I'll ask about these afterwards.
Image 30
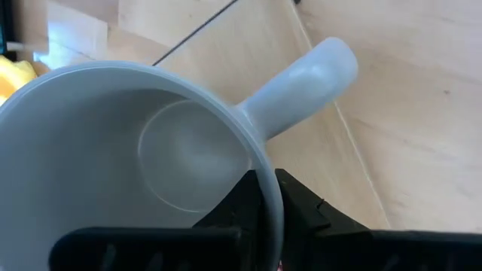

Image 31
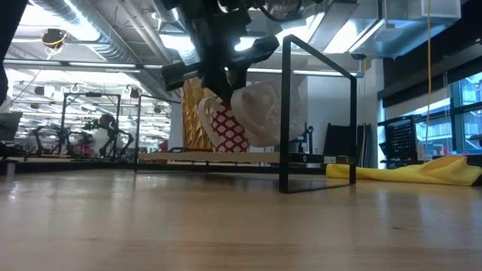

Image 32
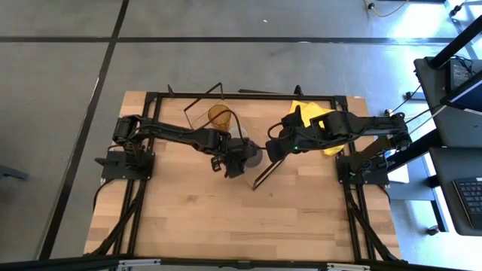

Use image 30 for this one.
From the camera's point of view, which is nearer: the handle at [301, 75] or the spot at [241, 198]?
spot at [241, 198]
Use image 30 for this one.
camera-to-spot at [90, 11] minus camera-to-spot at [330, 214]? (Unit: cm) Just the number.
21.4
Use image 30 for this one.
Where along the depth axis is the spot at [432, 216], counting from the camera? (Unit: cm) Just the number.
17.2
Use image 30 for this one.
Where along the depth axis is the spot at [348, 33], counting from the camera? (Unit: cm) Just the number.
17.1
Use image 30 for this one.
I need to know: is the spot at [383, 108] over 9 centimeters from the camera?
yep
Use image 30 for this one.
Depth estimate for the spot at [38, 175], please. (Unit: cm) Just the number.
10.5
